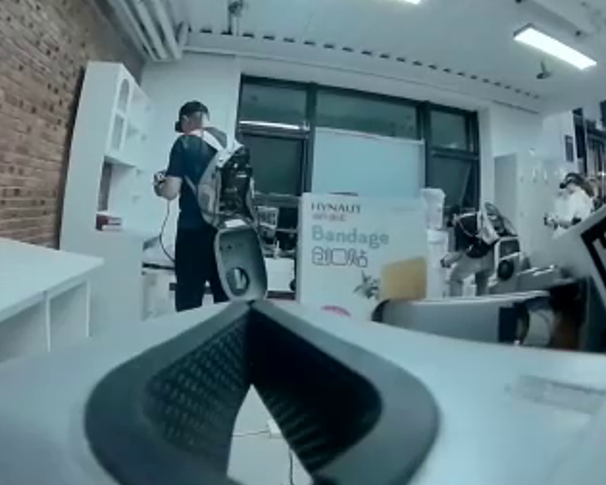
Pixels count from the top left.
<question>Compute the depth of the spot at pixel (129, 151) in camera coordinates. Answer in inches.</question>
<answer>78</answer>
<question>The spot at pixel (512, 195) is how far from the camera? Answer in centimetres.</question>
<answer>371</answer>
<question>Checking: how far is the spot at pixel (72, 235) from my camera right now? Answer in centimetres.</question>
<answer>154</answer>
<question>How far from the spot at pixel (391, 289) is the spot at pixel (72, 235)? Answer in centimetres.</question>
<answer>203</answer>
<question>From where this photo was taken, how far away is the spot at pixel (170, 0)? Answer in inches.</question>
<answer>75</answer>
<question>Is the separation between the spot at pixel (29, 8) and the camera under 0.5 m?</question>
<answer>No.</answer>
